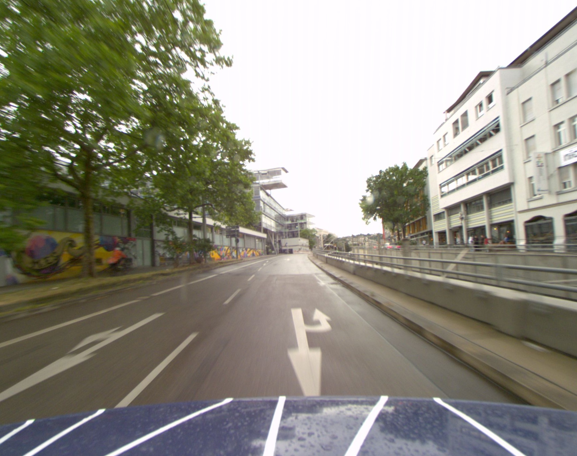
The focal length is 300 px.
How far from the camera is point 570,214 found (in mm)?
24200

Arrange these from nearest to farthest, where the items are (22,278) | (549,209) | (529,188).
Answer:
(22,278) < (549,209) < (529,188)

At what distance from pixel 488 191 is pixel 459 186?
677 cm

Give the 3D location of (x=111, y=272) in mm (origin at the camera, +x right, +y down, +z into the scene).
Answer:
(-10947, 2782, 18318)

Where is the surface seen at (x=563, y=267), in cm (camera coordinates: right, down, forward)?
(1116, 163, 1239)

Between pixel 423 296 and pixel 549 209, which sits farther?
pixel 549 209

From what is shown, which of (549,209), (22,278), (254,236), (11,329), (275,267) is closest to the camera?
(11,329)

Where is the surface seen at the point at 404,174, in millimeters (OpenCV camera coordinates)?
(23209, -10471, 61704)

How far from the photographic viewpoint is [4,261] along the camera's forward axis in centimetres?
1547

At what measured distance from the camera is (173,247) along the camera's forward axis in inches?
841

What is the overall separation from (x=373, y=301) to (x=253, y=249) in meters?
48.8

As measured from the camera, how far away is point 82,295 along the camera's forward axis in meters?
10.6

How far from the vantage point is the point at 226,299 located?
9.86 meters

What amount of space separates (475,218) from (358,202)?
42236 mm

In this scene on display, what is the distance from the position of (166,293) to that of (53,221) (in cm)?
1198

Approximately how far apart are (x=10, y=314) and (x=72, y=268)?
1271cm

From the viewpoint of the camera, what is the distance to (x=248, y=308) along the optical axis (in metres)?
8.24

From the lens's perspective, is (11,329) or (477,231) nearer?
(11,329)

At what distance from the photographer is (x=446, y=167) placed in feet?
140

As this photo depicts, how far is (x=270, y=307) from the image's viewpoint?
8.21m

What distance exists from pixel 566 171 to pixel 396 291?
25.3 meters

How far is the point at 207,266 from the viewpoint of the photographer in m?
23.7

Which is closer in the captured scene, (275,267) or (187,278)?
(187,278)
